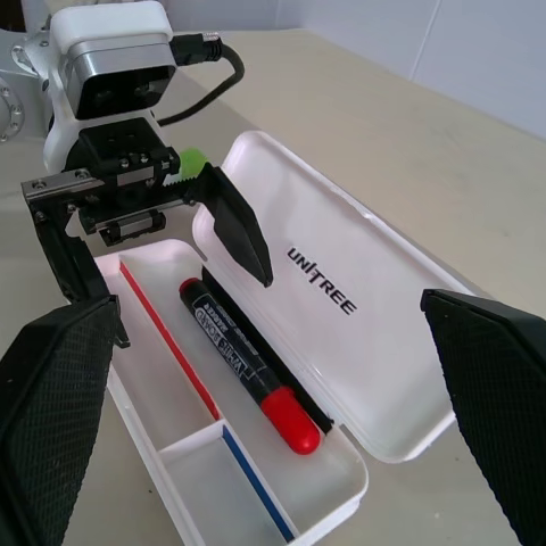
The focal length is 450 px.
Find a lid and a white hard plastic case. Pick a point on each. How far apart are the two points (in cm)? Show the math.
Lid: at (340, 317), depth ≈ 24.1 cm
White hard plastic case: at (234, 488), depth ≈ 20.8 cm
Difference across the image ≈ 9.5 cm
Depth difference = 24.1 - 20.8 = 3.3 cm
Straight-line distance = √(difference across the image² + depth difference²) = √(9.5² + 3.3²) = 10.1 cm
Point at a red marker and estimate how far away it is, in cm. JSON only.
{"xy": [274, 398], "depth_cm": 23.6}
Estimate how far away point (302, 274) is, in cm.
25.7
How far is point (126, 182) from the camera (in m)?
0.218
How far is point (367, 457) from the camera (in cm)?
23.1
